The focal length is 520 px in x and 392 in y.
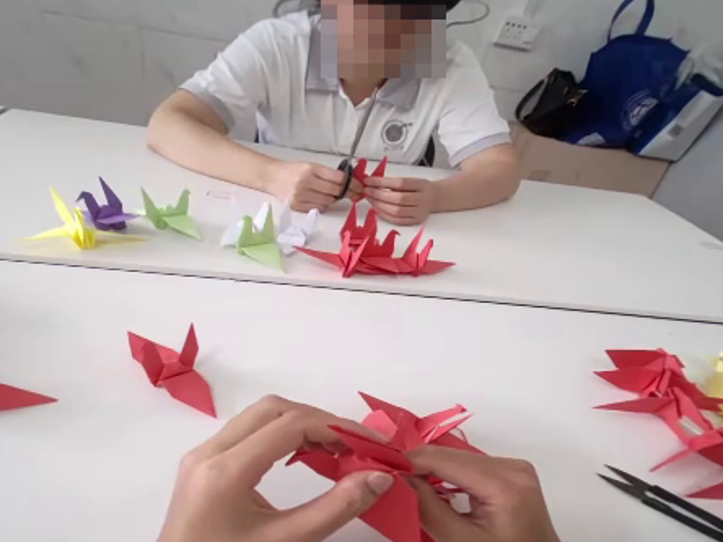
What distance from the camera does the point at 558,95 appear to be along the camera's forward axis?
1.90 meters

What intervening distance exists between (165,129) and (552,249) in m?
0.62

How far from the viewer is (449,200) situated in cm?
85.8

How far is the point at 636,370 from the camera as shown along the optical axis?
0.48 m

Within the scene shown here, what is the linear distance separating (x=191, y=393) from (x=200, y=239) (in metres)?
0.30

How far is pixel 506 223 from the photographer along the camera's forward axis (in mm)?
899

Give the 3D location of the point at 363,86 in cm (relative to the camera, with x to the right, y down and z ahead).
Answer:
(-0.2, -45.3, 117.5)

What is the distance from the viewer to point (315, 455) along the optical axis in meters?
0.22

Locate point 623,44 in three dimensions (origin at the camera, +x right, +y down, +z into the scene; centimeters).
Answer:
(75.4, -82.7, 183.1)

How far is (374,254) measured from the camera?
601 millimetres

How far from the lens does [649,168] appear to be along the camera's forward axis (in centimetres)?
199.0

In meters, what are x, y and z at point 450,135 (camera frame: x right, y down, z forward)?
(0.148, -0.290, 1.009)

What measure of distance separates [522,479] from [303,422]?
115 mm

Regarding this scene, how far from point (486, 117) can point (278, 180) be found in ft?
1.36

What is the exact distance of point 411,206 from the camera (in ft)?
2.44

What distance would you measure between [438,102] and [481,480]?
0.93m

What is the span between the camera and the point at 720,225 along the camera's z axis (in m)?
1.72

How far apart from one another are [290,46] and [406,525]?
94.6 cm
